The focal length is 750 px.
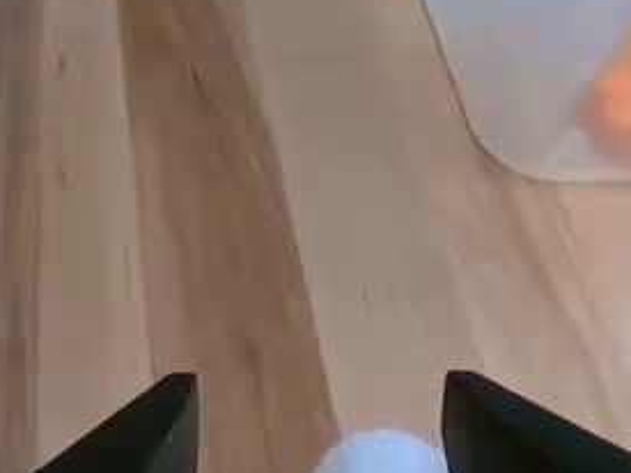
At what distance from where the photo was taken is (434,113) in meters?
0.246

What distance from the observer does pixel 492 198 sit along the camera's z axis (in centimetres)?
23.0

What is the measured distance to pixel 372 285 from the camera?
20.4 cm

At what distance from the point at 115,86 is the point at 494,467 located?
0.584 feet

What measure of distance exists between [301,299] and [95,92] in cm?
9.1

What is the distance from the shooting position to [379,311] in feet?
0.656

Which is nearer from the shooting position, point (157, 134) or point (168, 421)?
point (168, 421)

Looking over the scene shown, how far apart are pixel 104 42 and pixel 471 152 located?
0.122m

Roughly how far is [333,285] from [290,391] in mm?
34

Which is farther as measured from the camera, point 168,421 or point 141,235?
point 141,235

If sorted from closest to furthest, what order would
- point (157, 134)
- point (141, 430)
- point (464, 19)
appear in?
point (141, 430) → point (157, 134) → point (464, 19)

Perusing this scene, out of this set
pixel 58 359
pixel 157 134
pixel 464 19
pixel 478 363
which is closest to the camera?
pixel 58 359

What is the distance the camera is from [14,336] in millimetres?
175

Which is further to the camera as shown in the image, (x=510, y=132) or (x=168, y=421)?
(x=510, y=132)

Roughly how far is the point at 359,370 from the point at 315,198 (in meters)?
0.055

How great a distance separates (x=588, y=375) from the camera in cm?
20.2

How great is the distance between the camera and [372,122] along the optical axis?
0.238 m

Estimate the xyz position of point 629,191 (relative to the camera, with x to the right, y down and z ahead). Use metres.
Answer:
(0.099, -0.014, 0.243)

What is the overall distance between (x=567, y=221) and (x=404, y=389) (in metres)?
0.081

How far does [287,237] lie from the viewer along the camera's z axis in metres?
0.208

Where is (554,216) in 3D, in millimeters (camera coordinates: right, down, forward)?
(72, -6, 231)

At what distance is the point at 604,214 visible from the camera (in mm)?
236

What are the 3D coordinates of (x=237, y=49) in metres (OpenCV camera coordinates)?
(-0.026, -0.061, 0.246)
